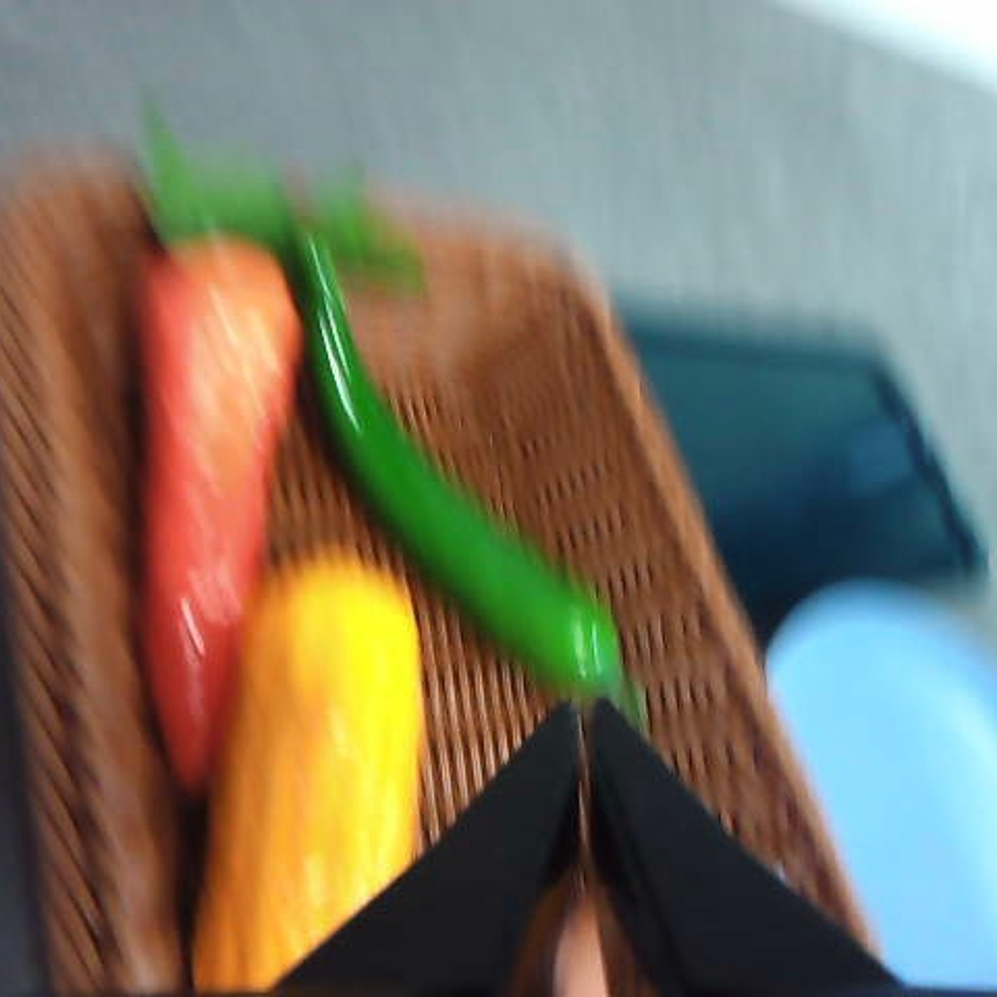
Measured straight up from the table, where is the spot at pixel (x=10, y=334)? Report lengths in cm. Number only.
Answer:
6.5
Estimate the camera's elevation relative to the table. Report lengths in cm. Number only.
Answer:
27.4
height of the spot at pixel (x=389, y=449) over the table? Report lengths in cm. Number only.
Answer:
3.7
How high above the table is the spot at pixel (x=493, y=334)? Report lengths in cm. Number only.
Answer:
3.4
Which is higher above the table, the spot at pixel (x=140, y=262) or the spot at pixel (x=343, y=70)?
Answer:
spot at pixel (x=140, y=262)
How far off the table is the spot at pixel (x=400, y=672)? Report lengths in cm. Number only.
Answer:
5.9
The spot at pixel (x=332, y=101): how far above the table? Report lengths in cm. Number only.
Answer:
0.0
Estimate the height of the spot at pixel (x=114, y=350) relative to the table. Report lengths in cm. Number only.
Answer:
2.7
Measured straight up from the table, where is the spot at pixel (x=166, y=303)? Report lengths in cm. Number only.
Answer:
6.4
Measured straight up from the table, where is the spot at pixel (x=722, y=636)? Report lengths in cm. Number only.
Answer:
6.3
